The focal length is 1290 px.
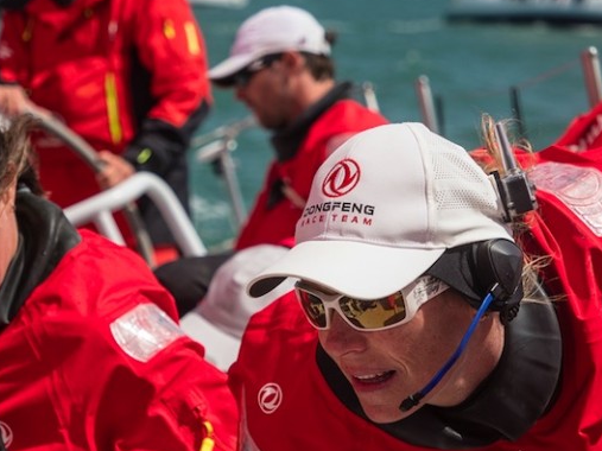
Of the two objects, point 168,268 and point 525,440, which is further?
point 168,268

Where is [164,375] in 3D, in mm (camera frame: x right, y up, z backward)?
(-214, -235, -2021)

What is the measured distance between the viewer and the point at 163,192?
336 cm

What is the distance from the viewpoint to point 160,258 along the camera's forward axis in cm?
406

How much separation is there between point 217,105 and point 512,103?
675 inches

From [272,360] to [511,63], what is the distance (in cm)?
3219

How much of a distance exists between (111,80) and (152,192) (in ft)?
3.36

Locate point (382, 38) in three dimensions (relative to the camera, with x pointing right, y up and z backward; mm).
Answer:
(2774, 6306, -43898)

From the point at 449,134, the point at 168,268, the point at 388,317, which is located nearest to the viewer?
the point at 388,317

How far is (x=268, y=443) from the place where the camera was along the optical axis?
178 centimetres

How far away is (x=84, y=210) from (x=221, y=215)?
724 centimetres

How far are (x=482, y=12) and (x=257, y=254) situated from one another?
5339 cm

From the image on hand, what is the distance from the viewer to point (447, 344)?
1574 millimetres

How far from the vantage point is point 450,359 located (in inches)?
61.9

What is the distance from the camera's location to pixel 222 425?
6.71ft

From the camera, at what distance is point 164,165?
4091 mm

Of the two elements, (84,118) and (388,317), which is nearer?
(388,317)

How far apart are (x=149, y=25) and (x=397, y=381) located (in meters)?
2.81

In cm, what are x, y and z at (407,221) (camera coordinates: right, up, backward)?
(13, 0, -154)

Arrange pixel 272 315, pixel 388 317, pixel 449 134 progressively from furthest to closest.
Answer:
pixel 449 134 > pixel 272 315 > pixel 388 317

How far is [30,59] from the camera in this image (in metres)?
4.44

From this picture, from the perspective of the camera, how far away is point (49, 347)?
2.02m

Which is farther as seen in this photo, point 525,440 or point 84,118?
point 84,118
